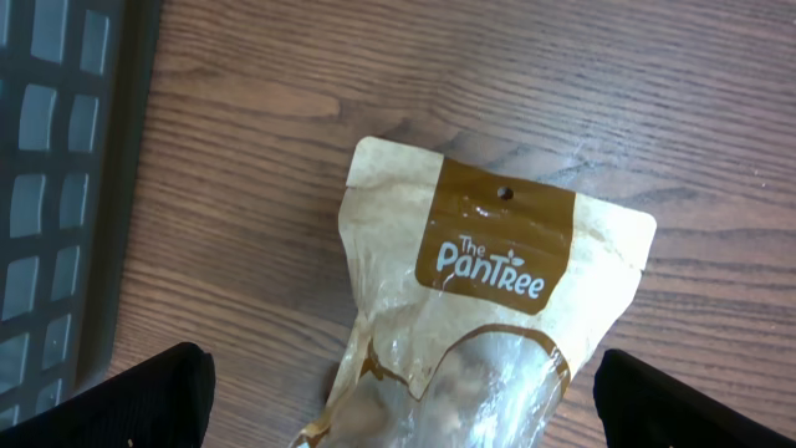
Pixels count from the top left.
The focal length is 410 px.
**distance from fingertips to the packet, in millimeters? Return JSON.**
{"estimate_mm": 101}

